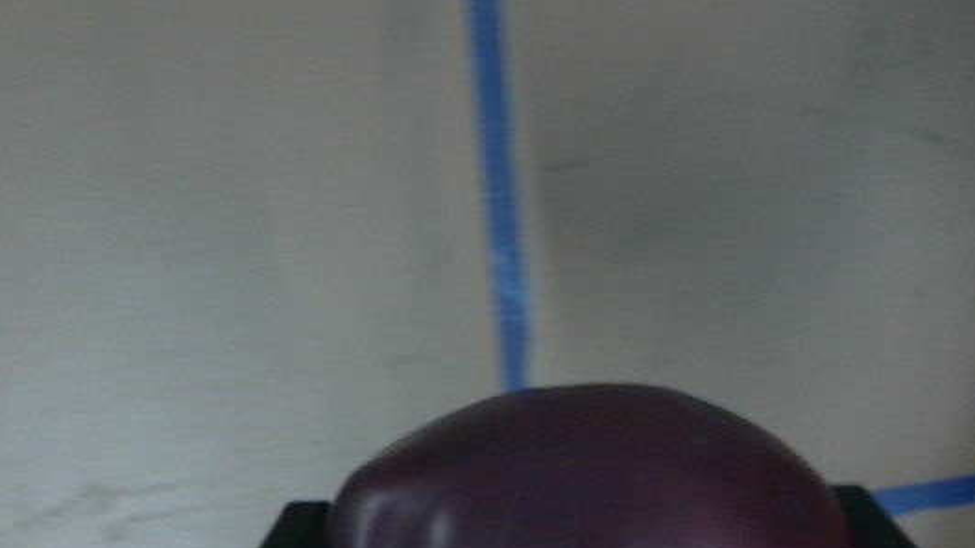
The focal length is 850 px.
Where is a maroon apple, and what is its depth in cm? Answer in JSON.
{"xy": [567, 517], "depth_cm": 13.2}
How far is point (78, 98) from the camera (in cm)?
23.7
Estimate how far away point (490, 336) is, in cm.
25.4
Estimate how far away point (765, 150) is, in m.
0.255
